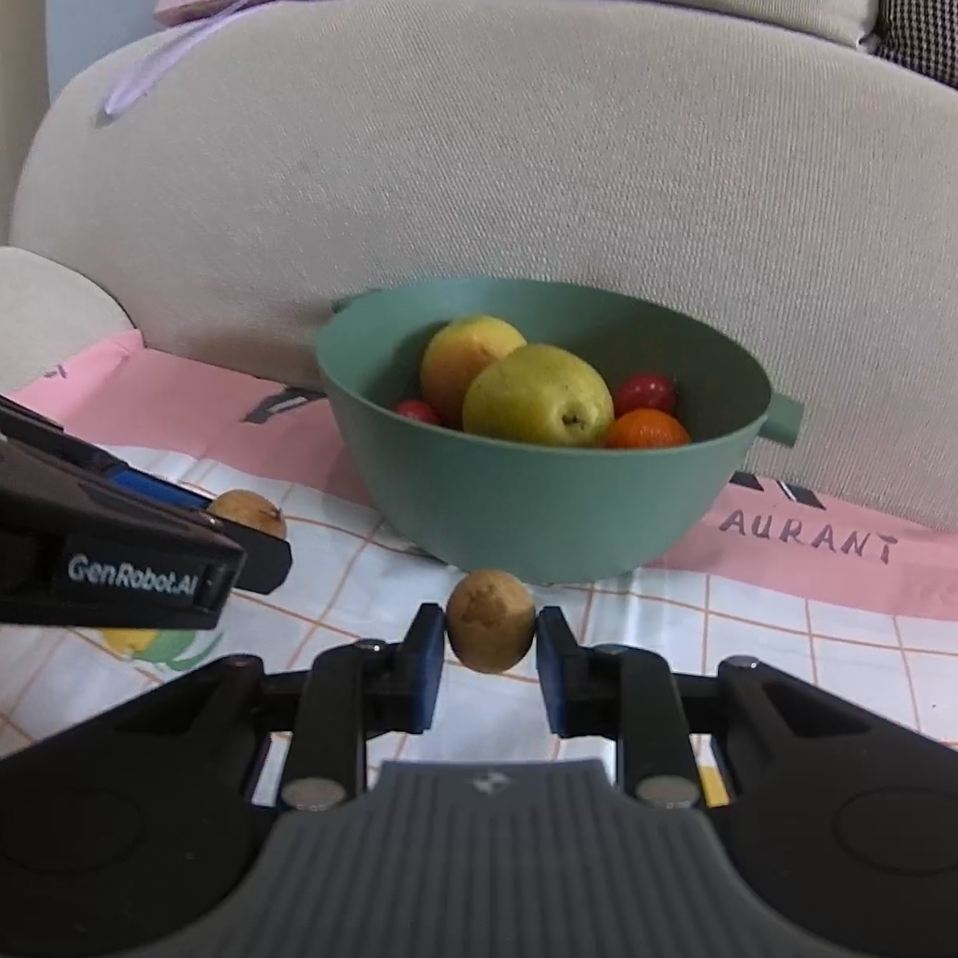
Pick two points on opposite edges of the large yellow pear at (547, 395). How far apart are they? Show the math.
True span ~ 5.8 cm
Edges: (471, 385), (613, 404)
Span in pixels = sqrt((613 - 471)**2 + (404 - 385)**2) = 143 px
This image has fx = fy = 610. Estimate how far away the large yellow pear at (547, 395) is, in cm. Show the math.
Distance = focal length * true span / span in pixels = 610 * 5.8 / 143 = 24.7 cm
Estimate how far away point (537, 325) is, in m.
0.334
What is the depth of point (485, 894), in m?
0.042
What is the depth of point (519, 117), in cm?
30.9
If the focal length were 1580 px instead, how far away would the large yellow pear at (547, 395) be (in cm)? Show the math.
Distance = focal length * true span / span in pixels = 1580 * 5.8 / 143 = 64.1 cm
